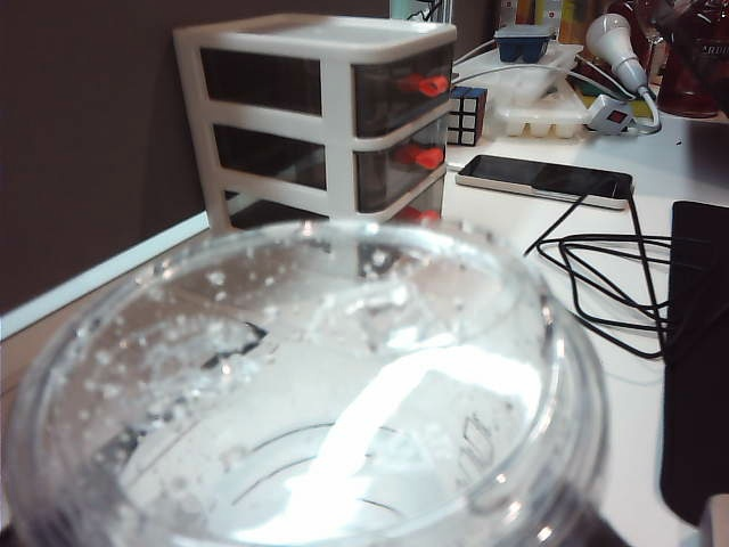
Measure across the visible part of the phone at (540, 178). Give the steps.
Actual size ≈ 16.1 cm
Endpoints: (464, 167), (630, 192)
Size in the image = √((630 - 464)² + (192 - 167)²) = 168 px
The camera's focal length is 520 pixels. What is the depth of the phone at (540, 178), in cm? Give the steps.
Distance from the camera = focal length · actual size / size in the image = 520 · 16.1 / 168 = 49.8 cm
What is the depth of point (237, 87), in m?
0.35
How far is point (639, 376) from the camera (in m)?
0.29
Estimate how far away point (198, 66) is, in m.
0.36
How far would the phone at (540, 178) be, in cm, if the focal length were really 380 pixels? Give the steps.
Distance from the camera = focal length · actual size / size in the image = 380 · 16.1 / 168 = 36.4 cm
